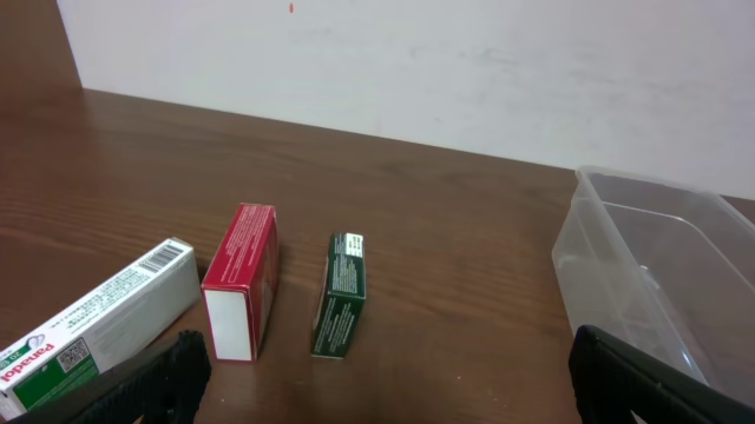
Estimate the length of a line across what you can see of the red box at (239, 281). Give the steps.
Actual span ≈ 10.9 cm
Endpoints: (219, 358), (261, 205)
Span in pixels = √((261 − 219)² + (358 − 205)²) = 159 px
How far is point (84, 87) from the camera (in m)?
0.625
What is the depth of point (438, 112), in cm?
57.5
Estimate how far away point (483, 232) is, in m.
0.426
